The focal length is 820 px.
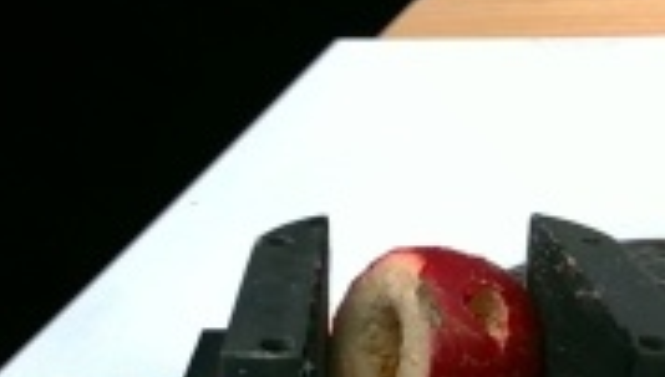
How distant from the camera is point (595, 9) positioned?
18.35 inches

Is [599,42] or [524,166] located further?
[599,42]

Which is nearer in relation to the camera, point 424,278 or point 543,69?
point 424,278

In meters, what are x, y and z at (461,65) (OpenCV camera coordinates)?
(0.077, -0.073, 0.484)

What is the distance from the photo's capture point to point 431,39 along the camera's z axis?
558 mm

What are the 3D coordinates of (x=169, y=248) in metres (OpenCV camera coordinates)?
(-0.103, 0.039, 0.522)

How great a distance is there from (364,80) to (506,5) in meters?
0.106

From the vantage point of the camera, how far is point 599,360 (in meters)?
0.079

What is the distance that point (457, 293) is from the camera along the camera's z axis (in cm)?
9.1

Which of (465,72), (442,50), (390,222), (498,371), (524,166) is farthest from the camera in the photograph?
(442,50)

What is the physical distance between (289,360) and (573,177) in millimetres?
301

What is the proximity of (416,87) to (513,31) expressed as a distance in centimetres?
7.0

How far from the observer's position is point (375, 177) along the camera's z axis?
1.473 feet

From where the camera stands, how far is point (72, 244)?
923 mm

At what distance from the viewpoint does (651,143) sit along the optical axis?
0.341 m

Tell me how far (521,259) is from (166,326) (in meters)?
0.214

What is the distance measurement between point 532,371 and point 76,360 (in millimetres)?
436

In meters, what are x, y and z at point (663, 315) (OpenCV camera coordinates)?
(0.032, 0.012, 0.076)

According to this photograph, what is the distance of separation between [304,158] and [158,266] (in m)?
0.113

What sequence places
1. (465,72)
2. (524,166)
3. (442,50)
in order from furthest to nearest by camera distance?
(442,50), (465,72), (524,166)

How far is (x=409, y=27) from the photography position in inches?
23.40

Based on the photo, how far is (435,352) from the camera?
0.285ft

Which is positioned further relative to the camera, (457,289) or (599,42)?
(599,42)
